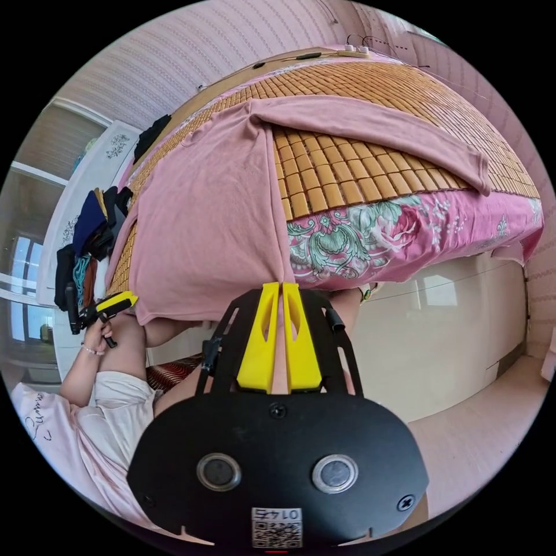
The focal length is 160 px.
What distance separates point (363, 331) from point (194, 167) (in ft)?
2.706

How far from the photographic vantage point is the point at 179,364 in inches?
18.44

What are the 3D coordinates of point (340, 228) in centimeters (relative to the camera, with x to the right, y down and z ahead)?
(7.8, -7.1, 19.4)

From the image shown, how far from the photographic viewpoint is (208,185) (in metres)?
0.280

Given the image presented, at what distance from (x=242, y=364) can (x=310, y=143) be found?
0.327 metres

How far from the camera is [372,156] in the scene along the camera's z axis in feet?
0.590

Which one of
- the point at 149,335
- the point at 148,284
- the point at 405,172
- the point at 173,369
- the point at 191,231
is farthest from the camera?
the point at 149,335

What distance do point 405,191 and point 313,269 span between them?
17.4 centimetres

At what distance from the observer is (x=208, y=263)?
0.252 meters

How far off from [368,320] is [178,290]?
68.5cm

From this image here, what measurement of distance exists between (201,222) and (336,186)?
23.2 cm

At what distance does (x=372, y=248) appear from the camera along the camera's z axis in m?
0.194

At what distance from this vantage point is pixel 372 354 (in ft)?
1.946

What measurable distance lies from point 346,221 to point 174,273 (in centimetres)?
33.1

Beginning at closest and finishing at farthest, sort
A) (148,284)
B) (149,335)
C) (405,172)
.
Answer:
1. (405,172)
2. (148,284)
3. (149,335)

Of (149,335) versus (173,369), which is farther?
(149,335)

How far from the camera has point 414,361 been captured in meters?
0.513

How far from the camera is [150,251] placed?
0.340 metres

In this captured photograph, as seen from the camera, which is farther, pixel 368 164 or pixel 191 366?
pixel 191 366

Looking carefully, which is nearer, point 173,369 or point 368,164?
point 368,164

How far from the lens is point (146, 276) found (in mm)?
342

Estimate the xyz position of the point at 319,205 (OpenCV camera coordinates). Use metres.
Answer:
(0.053, -0.104, 0.200)

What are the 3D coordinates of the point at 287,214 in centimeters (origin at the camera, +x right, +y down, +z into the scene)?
(1.1, -9.8, 21.7)
